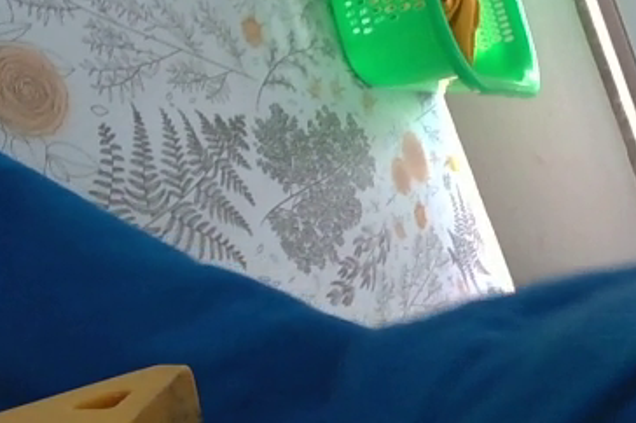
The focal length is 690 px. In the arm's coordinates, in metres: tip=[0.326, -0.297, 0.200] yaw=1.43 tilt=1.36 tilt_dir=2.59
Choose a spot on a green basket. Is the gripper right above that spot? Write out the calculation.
Green basket: pixel (395, 35)
Spot straight below the gripper: (424, 396)
Gap right in the image ≈ 0.210 m, after correcting for the viewing angle (in raw pixels, the point is left of the landing spot)
Gap up in the image ≈ 0.341 m
Image right, in the arm's axes = (cos(yaw), sin(yaw)) = (cos(1.43), sin(1.43)) = (0.140, 0.990)
Image up, in the arm's axes = (-sin(yaw), cos(yaw)) = (-0.990, 0.140)
Move = gap right * image right + gap up * image up = 0.210 * (0.140, 0.990) + 0.341 * (-0.990, 0.140) = (-0.308, 0.256) m
Goal = tip + move = (0.326, -0.297) + (-0.308, 0.256) = (0.018, -0.041) m
Length of the move = sqrt((-0.308)^2 + 0.256^2) = 0.400 m
Lined up (within 0.02 m)? 0.400 >= 0.02, so no
